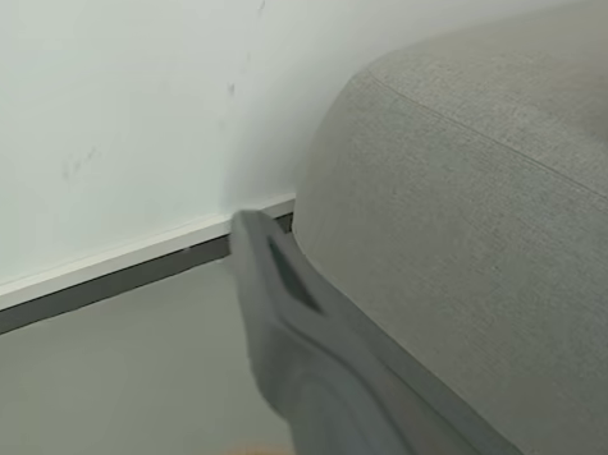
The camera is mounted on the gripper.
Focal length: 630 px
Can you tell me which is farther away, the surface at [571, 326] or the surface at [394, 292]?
The surface at [394, 292] is the farther one.
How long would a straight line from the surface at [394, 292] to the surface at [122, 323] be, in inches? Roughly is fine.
It's about 12 in.
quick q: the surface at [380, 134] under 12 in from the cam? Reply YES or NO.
NO
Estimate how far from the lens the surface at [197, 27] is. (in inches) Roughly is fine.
The surface at [197, 27] sits about 25 in away.
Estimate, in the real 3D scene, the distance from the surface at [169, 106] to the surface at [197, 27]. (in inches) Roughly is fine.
The distance is about 4 in.
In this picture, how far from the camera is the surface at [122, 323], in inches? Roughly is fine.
It's about 29 in away.
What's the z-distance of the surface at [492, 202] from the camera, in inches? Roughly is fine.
I'd say 22 in.
